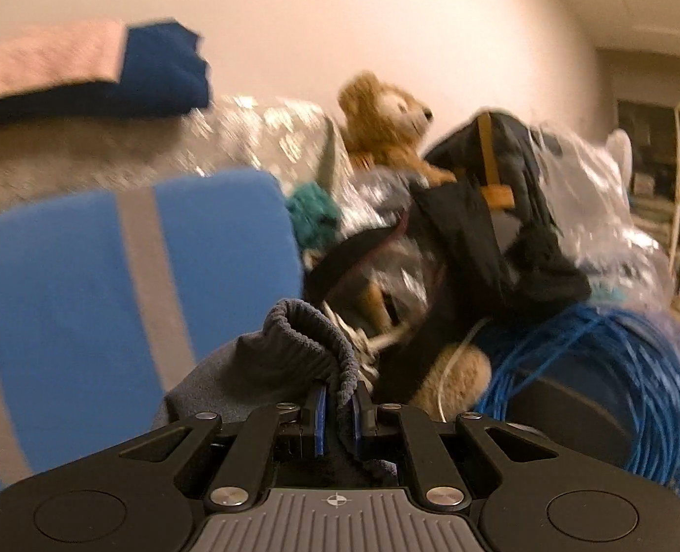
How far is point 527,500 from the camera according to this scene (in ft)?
0.162

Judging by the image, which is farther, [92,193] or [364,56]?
[364,56]

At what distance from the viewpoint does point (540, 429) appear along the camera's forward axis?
0.377 meters

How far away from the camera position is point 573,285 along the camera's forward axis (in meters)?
0.394

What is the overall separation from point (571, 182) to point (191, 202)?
741mm

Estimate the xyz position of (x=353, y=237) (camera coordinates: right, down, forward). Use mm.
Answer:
(17, -49, 455)

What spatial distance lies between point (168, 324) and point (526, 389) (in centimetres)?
41.9

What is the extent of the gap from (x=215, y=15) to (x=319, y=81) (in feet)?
0.841

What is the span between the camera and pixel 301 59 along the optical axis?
644 mm

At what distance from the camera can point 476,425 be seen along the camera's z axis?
8.7cm

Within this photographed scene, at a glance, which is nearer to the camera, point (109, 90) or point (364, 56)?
point (109, 90)

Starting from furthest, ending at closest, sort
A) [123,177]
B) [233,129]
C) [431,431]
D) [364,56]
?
[364,56] > [233,129] > [123,177] > [431,431]

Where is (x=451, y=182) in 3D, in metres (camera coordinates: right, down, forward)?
(0.177, -0.151, 0.553)

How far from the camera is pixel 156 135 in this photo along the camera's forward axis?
0.437m

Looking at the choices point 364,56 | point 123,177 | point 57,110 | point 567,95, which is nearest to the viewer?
point 57,110

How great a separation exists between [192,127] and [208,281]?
0.248 metres

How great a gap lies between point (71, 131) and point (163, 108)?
0.134 meters

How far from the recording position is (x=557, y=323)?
377 mm

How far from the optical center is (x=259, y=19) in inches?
22.50

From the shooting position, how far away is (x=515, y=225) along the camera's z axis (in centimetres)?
61.3

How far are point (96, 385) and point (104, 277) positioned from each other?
0.354 ft

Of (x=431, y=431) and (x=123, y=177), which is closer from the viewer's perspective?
(x=431, y=431)

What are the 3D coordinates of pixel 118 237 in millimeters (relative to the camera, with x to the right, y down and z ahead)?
(-229, -45, 330)
